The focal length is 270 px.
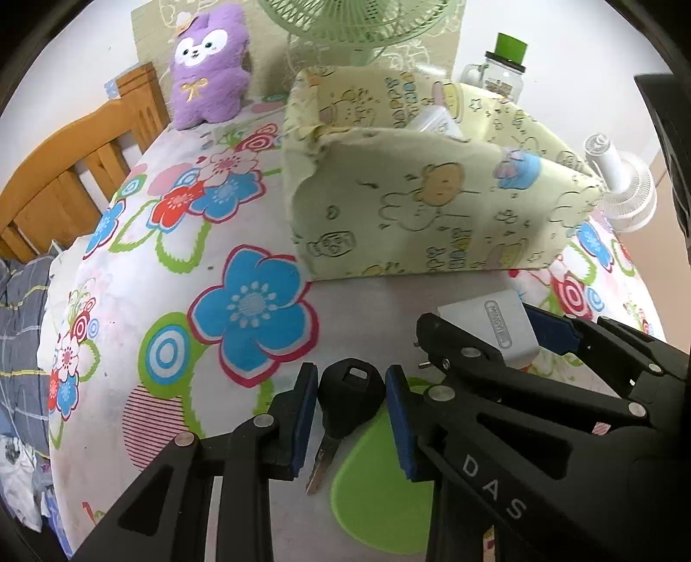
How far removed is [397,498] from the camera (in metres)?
0.104

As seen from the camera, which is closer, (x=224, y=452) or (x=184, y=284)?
(x=224, y=452)

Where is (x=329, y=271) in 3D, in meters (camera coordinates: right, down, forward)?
(-0.011, -0.018, 0.155)

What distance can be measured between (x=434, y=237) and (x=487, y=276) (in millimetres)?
74

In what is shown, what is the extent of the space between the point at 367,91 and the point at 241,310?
20.4 centimetres

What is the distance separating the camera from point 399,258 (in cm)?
15.1

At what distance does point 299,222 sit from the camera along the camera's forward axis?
11.6 cm

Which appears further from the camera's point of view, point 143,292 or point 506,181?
point 143,292

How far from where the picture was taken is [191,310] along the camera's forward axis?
0.155 meters

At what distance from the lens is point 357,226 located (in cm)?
12.3

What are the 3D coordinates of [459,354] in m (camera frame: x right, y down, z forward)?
(0.041, 0.019, 0.091)

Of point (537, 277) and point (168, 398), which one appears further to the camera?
point (537, 277)

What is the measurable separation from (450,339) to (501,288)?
0.347 ft

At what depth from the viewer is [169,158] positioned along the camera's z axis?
256 mm

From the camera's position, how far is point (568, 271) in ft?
0.624

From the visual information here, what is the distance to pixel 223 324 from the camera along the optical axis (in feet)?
0.499

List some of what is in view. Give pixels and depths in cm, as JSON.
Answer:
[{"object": "floral sheet", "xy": [130, 302], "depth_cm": 15.5}]

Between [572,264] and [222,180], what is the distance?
362 mm
